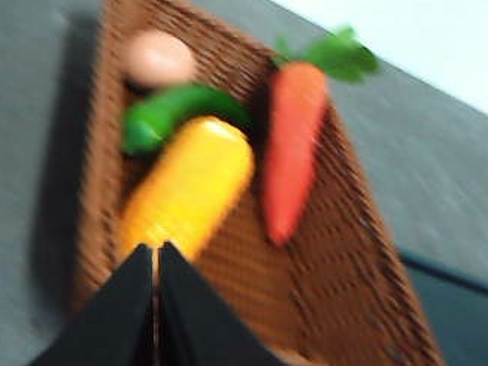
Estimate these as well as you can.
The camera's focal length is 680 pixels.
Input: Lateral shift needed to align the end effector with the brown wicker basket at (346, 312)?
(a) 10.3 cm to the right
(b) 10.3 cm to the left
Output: (a)
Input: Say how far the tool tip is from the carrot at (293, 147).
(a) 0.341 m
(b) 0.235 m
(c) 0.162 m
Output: (a)
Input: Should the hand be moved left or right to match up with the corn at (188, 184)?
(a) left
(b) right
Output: (b)
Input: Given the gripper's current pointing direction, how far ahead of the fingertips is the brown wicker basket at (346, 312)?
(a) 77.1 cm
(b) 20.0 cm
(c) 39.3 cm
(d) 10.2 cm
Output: (b)
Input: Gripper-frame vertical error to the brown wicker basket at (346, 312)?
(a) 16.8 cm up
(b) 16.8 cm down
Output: (b)
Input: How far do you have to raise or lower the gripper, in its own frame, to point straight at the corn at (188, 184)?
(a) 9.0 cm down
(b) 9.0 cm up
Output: (a)
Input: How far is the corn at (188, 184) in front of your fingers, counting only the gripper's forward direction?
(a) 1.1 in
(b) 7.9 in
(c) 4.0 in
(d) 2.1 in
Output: (b)
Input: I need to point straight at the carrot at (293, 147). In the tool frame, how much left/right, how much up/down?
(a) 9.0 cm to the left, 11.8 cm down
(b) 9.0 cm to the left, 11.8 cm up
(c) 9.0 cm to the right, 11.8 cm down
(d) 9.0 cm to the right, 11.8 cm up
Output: (c)
